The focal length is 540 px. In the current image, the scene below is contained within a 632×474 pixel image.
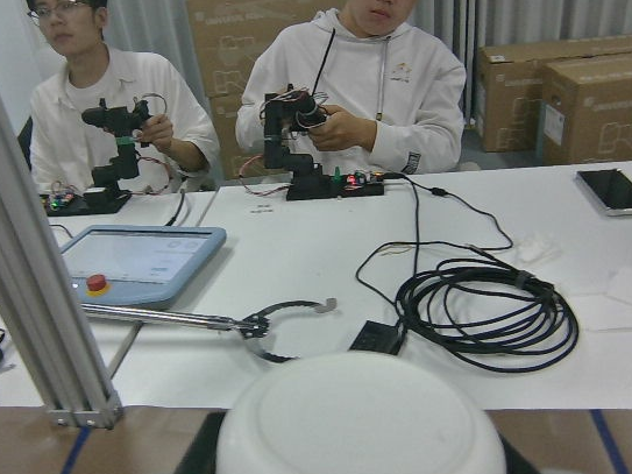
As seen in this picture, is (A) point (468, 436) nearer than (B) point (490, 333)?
Yes

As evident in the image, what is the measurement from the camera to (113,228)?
0.989 m

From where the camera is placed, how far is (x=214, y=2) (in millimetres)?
2573

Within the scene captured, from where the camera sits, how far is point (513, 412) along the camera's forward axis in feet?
1.620

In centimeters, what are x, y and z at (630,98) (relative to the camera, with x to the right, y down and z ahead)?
(132.0, -58.2, 230.3)

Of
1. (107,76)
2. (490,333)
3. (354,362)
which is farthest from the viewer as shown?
(107,76)

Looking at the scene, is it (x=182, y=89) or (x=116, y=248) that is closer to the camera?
(x=116, y=248)

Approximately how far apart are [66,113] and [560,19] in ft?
8.660

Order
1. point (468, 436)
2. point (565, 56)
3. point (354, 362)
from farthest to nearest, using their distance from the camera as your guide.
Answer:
1. point (565, 56)
2. point (354, 362)
3. point (468, 436)

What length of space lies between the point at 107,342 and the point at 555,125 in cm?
233.8

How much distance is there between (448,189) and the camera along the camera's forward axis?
105.1cm

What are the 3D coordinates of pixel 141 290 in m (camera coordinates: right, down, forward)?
(-0.261, 0.080, 0.802)

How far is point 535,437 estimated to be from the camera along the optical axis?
470mm

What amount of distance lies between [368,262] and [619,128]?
1998 mm

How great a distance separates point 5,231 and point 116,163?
2.398 feet

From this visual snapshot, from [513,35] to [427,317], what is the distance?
9.018 feet

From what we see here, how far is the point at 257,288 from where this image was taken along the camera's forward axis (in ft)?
2.745

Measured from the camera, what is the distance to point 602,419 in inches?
18.80

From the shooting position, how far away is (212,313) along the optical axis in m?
0.790

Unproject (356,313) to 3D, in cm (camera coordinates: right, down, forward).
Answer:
(5.7, 10.7, 75.7)

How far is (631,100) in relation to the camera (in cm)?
230.5

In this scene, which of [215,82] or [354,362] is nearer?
[354,362]

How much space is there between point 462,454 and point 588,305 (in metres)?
0.695
